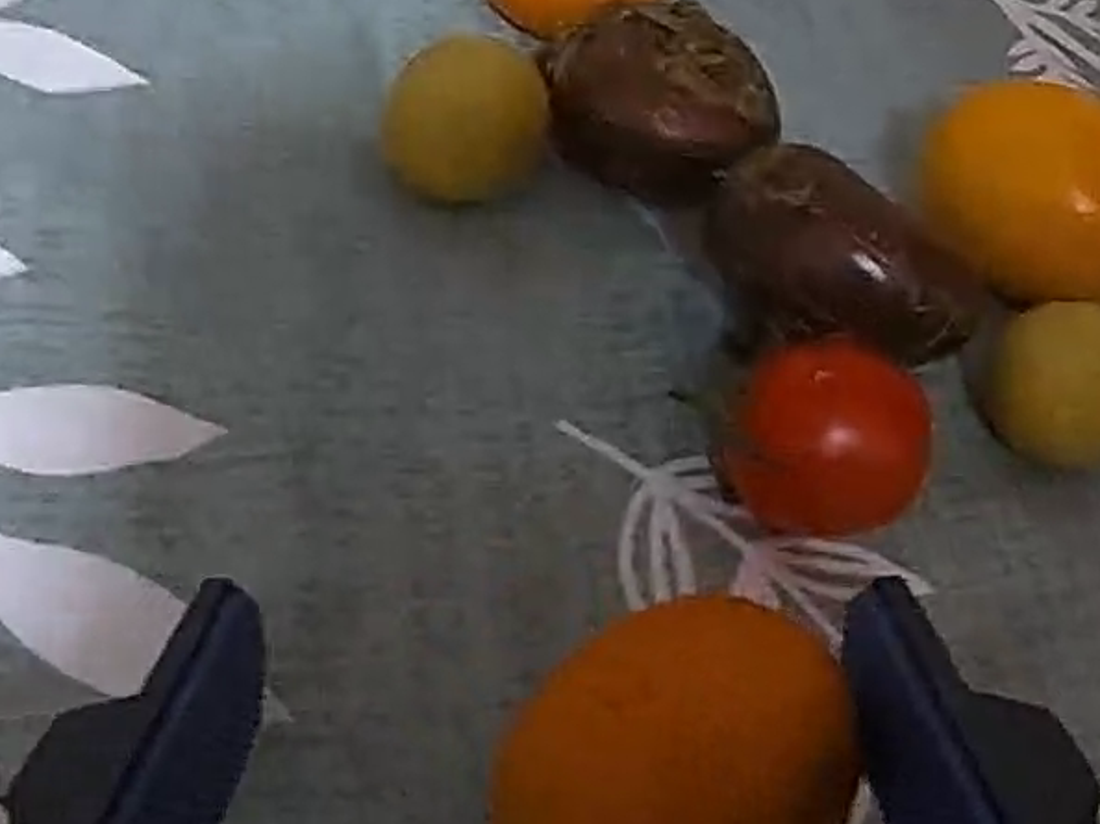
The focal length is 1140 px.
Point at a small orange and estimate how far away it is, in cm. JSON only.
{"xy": [673, 786], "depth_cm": 9.3}
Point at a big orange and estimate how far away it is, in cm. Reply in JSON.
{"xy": [1043, 184], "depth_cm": 16.9}
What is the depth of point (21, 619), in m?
0.127
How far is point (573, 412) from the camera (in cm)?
16.0
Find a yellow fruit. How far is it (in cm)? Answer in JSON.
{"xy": [467, 100], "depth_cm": 17.6}
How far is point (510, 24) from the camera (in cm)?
22.0
